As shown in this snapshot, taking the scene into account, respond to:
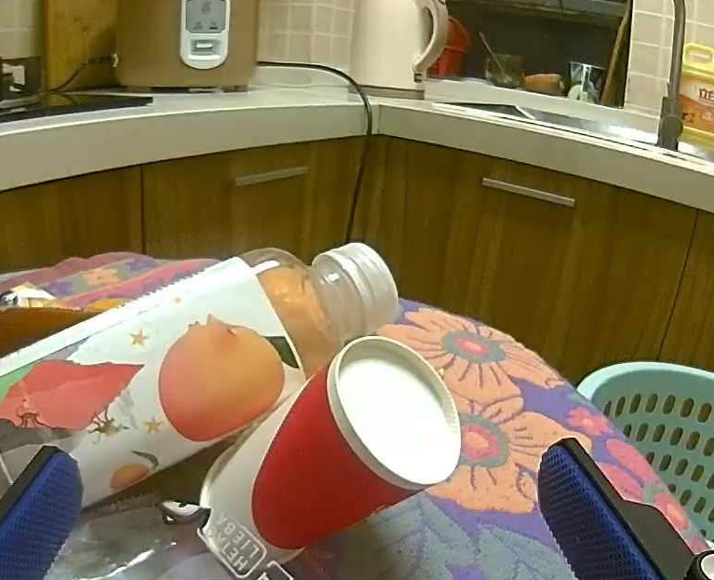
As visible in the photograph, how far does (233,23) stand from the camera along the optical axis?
84.7cm

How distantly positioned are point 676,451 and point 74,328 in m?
0.53

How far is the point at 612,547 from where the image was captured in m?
0.08

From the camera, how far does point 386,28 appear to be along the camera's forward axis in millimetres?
1026

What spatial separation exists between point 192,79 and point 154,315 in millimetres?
770

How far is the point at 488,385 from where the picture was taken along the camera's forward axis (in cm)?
32.0

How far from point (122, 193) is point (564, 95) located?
1103mm

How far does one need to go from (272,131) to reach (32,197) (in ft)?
1.07

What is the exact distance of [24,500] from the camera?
0.08 m

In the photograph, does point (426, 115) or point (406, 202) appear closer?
point (426, 115)

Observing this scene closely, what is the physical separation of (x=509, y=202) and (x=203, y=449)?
0.71 m

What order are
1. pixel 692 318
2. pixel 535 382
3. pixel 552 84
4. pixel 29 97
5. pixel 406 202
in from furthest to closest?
1. pixel 552 84
2. pixel 406 202
3. pixel 692 318
4. pixel 29 97
5. pixel 535 382

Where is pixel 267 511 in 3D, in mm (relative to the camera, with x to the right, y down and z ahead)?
(-27, 69, 169)

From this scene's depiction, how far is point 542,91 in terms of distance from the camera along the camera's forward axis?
129.9 cm

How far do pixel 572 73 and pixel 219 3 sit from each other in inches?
33.71

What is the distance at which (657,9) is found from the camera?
105.6cm

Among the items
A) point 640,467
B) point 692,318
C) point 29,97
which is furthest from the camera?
point 692,318

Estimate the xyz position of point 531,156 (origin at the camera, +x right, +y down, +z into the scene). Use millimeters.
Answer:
(249, -188, 774)

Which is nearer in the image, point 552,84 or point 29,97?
point 29,97

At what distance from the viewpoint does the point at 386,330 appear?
0.37 metres

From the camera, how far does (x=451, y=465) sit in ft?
0.56

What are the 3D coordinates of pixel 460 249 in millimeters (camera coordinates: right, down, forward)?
(163, -64, 891)

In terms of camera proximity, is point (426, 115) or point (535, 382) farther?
point (426, 115)
